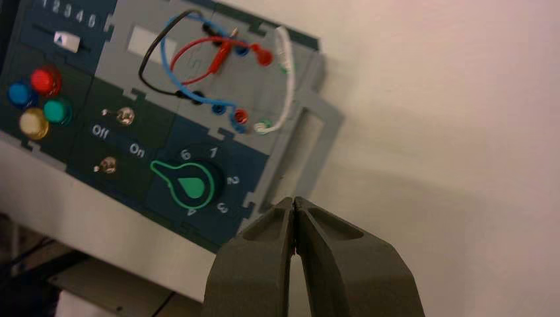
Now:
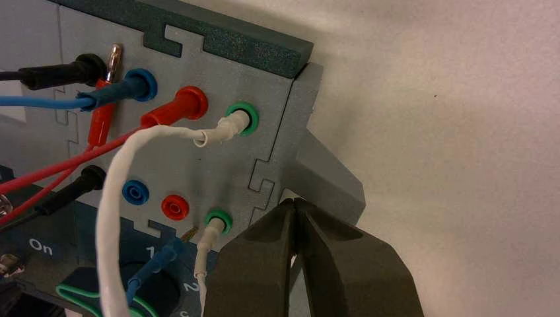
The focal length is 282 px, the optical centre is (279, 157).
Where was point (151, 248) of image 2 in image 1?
[214, 149]
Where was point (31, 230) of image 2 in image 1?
[136, 136]
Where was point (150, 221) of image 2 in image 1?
[220, 128]
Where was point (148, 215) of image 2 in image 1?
[220, 124]
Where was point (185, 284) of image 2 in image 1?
[228, 178]
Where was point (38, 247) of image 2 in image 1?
[135, 150]
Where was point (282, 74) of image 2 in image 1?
[309, 46]
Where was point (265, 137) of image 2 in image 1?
[297, 76]
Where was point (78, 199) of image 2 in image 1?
[179, 113]
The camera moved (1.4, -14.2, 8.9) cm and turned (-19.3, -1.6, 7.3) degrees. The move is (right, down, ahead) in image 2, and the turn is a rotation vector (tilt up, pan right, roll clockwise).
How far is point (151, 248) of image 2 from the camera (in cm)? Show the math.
In image 1: (214, 149)
Lens distortion: small
With the camera's turn undone = (214, 149) rotated by (19.3, 1.6, -7.3) degrees = (212, 58)
Disparity in y = 58 - 248 = -190 px
Pixels from centre = 58 - 157 = -99 px
Depth = (focal length × move down - pixels from centre × move ahead) / disparity = (282 × (-14.2) - (-99) × 8.9) / (-190) = (-4004.4 - (-881.1)) / (-190) = -3123.3 / (-190) = 16.4 cm
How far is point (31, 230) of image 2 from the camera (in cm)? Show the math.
In image 1: (136, 136)
Lens distortion: small
With the camera's turn undone = (136, 136) rotated by (19.3, 1.6, -7.3) degrees = (128, 55)
Disparity in y = 55 - 230 = -175 px
Pixels from centre = 55 - 157 = -102 px
Depth = (focal length × move down - pixels from centre × move ahead) / disparity = (282 × (-14.2) - (-102) × 8.9) / (-175) = (-4004.4 - (-907.8)) / (-175) = -3096.6 / (-175) = 17.7 cm
